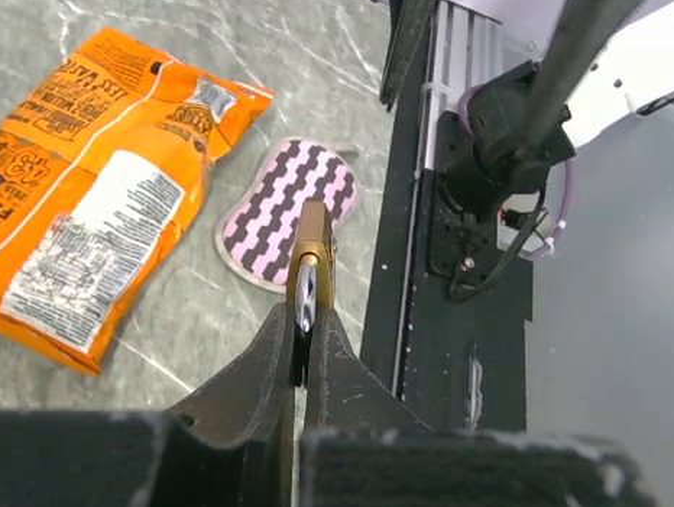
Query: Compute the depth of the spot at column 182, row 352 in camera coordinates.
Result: It's roughly 0.414 m from the lens.
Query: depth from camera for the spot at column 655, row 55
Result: It's 0.402 m away.
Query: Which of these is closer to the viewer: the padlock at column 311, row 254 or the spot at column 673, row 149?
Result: The padlock at column 311, row 254 is in front.
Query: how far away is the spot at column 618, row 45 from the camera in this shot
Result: It's 0.406 m away.
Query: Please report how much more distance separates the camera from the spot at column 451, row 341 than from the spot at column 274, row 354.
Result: The spot at column 451, row 341 sits 0.387 m further back.
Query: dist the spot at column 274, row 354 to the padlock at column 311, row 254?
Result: roughly 0.046 m
